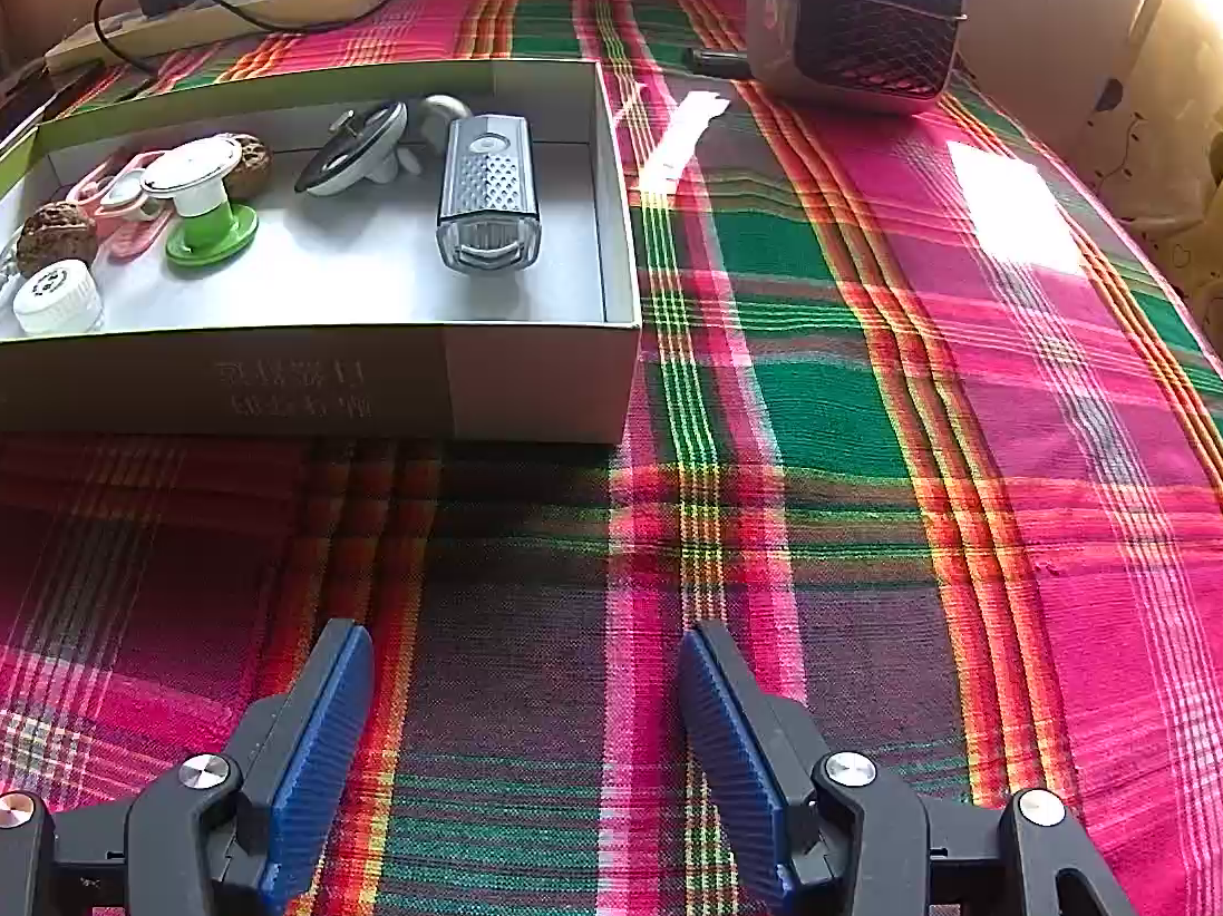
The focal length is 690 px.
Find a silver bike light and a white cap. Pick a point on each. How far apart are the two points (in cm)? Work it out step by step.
Silver bike light: at (486, 210), depth ≈ 16.9 cm
White cap: at (59, 299), depth ≈ 16.2 cm
Offset in the image plane ≈ 12.6 cm
Depth offset = 16.9 - 16.2 = 0.7 cm
Total distance = √(offset in the image plane² + depth offset²) = √(12.6² + 0.7²) = 12.6 cm
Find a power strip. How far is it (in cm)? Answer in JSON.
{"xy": [219, 21], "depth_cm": 35.4}
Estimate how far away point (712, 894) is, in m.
0.097
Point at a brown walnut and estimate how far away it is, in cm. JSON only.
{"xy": [57, 234], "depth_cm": 17.8}
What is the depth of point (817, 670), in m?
0.121
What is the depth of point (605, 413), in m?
0.143
